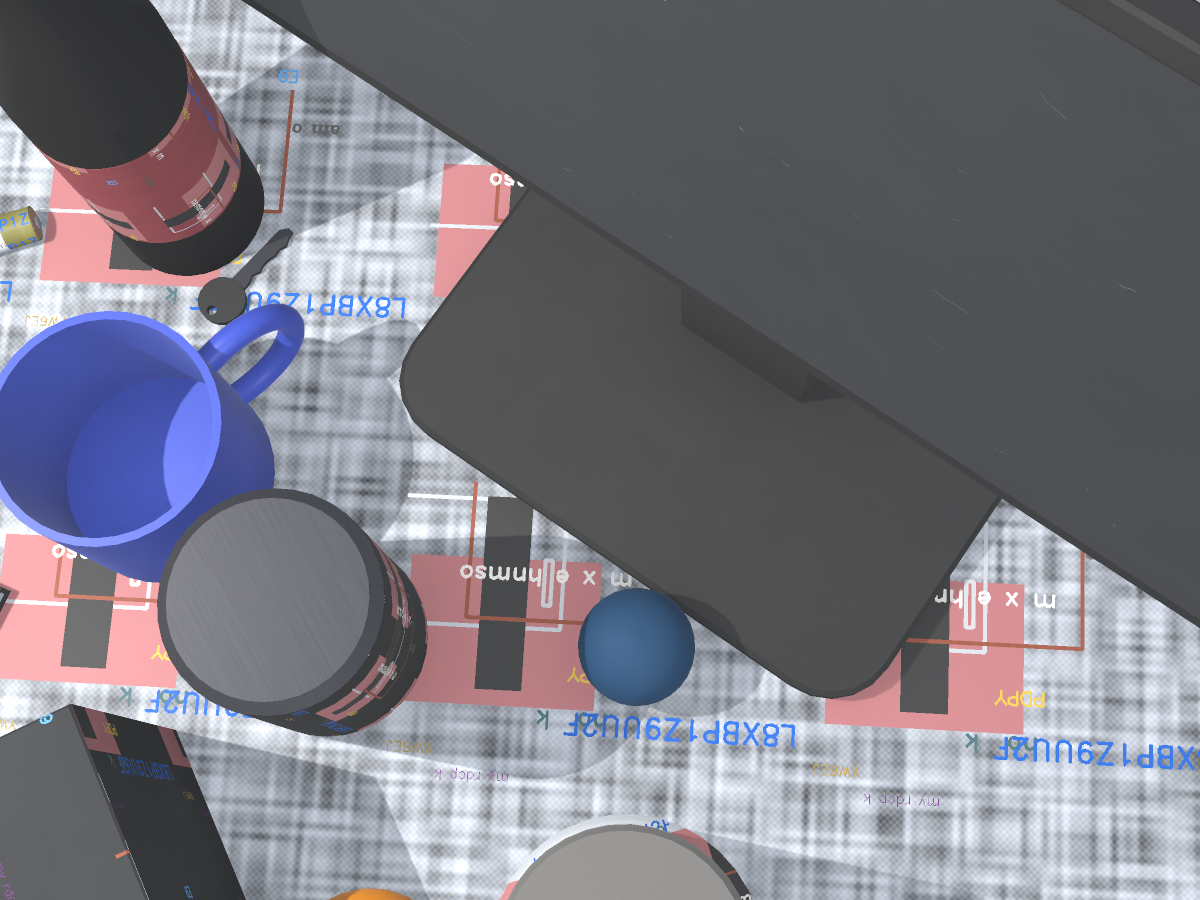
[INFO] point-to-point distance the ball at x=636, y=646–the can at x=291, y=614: 12.8cm.
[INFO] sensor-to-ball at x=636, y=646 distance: 63.8cm.
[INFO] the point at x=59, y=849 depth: 55.4cm.
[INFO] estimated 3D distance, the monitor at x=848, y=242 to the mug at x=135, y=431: 34.1cm.
